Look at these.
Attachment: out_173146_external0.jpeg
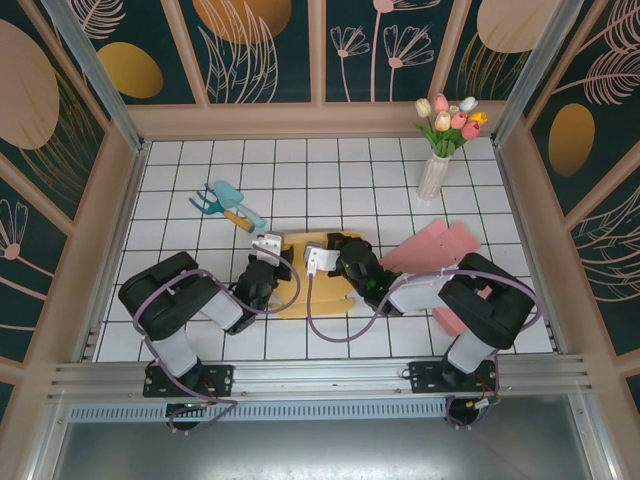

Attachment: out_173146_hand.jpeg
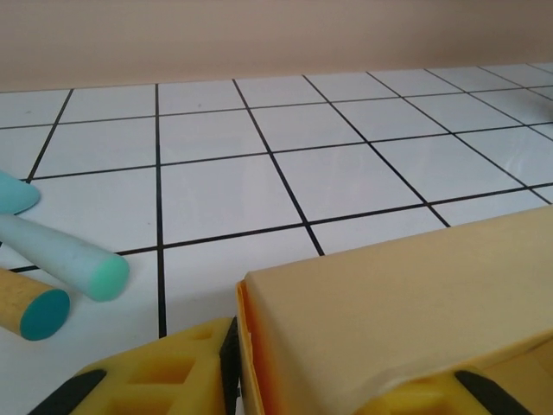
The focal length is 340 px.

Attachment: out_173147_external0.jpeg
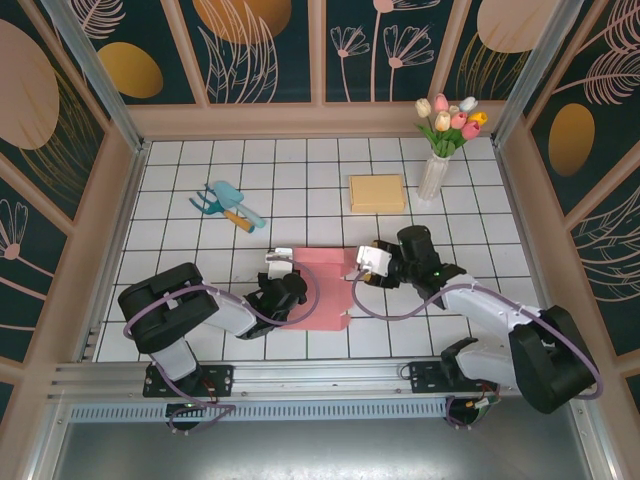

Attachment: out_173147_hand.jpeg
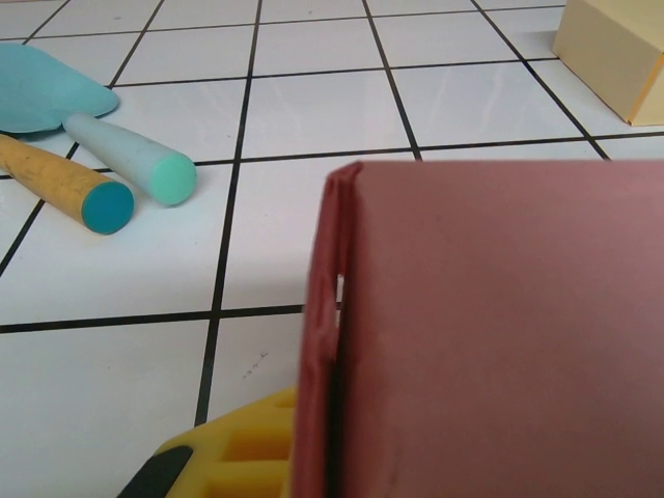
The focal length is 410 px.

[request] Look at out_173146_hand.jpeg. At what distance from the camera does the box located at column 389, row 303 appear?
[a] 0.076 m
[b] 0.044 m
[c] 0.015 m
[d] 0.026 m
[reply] a
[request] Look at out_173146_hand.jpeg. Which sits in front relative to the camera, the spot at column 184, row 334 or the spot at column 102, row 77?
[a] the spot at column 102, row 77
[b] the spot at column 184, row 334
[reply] b
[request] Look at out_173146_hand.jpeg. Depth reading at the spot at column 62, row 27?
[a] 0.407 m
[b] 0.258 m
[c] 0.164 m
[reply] a
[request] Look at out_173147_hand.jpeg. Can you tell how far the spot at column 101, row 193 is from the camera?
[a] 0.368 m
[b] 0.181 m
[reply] b
